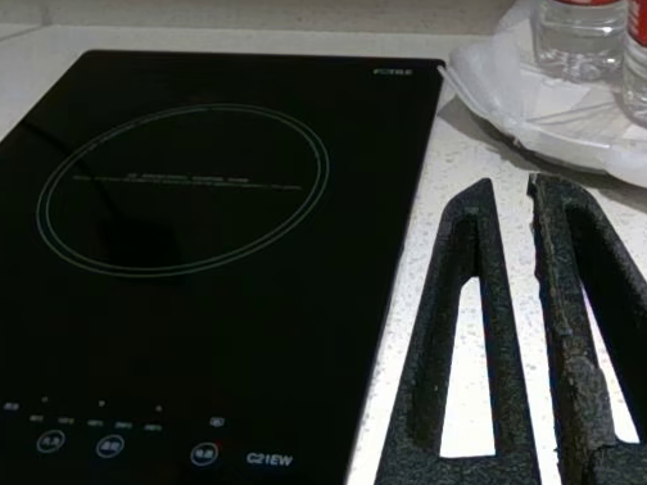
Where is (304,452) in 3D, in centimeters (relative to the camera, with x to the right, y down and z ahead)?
(-0.7, 9.8, 39.5)

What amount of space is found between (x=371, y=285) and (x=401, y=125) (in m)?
0.167

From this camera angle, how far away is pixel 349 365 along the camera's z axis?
431 millimetres

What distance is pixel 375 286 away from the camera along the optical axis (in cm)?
47.1

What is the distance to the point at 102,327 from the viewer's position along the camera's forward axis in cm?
47.7

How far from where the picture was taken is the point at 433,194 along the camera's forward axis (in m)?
0.533

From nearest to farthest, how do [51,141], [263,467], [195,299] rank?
[263,467] → [195,299] → [51,141]

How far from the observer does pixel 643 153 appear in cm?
48.1

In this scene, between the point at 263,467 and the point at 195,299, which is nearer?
the point at 263,467

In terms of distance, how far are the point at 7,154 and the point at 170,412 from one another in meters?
0.289

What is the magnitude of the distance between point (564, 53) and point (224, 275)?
0.276 meters

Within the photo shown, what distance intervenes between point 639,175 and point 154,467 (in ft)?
1.019

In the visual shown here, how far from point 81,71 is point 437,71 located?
0.949 ft

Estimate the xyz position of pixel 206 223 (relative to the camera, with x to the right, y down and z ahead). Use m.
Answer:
(-0.071, -0.012, 0.536)

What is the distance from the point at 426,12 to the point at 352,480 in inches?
17.36

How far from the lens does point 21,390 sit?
1.480ft

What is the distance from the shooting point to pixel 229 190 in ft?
1.836

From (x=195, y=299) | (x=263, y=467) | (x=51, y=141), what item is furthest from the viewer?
(x=51, y=141)

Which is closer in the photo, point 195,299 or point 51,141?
point 195,299

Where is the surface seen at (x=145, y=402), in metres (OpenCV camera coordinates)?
(-0.085, 0.079, 0.432)

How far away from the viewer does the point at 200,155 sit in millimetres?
596

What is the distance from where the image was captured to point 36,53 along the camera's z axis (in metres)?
0.750
